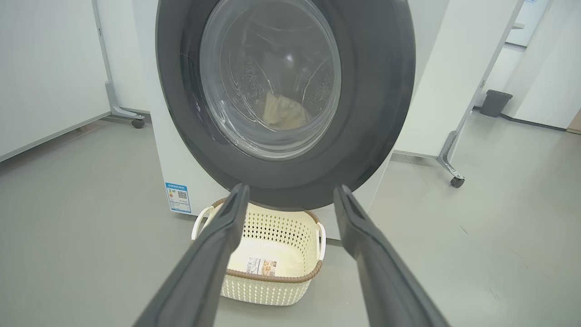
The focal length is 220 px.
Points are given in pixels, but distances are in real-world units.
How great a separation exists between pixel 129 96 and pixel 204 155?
1095 mm

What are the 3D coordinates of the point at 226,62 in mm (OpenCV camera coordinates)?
(-137, -206, 471)

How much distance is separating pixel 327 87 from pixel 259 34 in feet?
0.57

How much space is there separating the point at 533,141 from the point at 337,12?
9.366 ft

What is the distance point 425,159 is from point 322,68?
1.19 m

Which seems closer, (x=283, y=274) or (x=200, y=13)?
(x=200, y=13)

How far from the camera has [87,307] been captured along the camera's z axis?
44.7cm

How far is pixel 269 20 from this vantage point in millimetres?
422

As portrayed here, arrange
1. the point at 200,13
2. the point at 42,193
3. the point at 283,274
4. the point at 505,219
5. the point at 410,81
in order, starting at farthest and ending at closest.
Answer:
1. the point at 505,219
2. the point at 42,193
3. the point at 283,274
4. the point at 200,13
5. the point at 410,81

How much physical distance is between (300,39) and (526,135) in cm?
301.5

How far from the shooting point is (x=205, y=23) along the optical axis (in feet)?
1.34

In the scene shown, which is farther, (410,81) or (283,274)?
(283,274)

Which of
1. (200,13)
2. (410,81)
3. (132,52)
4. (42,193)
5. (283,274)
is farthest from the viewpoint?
(132,52)

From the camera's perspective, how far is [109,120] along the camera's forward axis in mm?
1293

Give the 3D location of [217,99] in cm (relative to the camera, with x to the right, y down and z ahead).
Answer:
(-16.3, -13.2, 49.3)

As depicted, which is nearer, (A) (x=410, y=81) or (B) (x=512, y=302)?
(A) (x=410, y=81)

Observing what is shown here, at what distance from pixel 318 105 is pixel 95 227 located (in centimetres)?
72.5

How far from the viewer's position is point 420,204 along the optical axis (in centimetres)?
92.5

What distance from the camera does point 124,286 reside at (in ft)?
1.63

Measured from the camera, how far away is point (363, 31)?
26.2 centimetres

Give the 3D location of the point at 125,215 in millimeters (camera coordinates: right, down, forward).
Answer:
(-517, 181, 681)

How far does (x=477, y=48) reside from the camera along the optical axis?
94.6cm

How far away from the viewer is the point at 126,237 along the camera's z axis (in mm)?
613
